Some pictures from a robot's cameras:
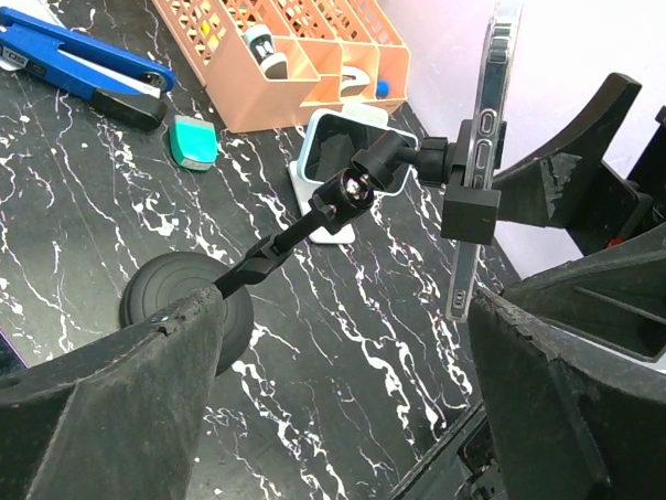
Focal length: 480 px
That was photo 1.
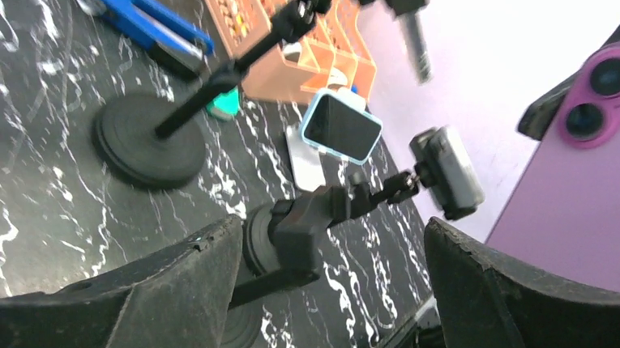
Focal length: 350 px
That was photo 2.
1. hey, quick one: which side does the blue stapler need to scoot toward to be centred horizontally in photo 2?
Right
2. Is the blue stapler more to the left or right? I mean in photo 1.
Left
